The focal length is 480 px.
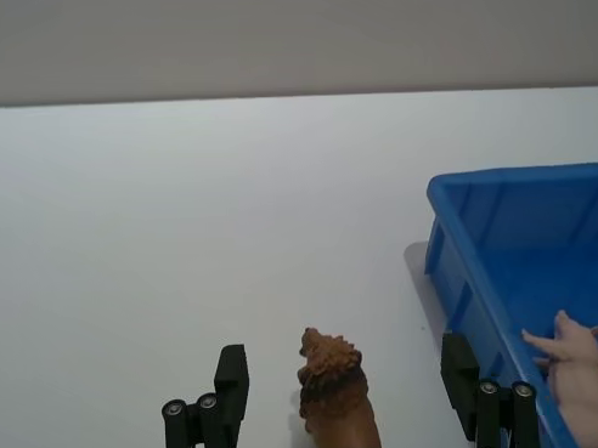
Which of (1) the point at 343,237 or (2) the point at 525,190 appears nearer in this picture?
(2) the point at 525,190

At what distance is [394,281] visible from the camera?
0.314m

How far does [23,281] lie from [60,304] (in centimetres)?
3.1

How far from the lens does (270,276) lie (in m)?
0.313

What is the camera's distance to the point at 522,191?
0.983 ft

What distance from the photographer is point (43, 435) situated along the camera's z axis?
238 mm

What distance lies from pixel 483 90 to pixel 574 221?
0.739 ft

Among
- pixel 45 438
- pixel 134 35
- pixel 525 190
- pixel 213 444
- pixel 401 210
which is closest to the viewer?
pixel 213 444

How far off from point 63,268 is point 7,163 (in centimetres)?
12.7

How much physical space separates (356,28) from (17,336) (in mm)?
382

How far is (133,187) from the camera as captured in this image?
0.364 m

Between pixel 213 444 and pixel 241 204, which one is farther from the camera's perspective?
pixel 241 204

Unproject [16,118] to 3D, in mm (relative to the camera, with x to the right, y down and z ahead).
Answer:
(-244, -92, 416)

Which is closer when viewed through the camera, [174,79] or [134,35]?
[134,35]

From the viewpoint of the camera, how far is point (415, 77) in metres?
0.508

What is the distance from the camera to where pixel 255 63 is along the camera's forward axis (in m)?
0.471

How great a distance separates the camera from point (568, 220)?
32.5cm

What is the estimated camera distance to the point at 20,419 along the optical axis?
243 millimetres

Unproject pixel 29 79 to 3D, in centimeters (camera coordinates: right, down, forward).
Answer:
(-25.0, -13.5, 44.4)

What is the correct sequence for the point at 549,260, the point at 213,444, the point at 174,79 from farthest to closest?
the point at 174,79
the point at 549,260
the point at 213,444

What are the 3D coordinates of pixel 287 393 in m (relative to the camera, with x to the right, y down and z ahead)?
(-0.006, 0.090, 0.259)

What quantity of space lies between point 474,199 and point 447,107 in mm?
205

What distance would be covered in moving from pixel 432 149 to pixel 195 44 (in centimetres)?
24.3
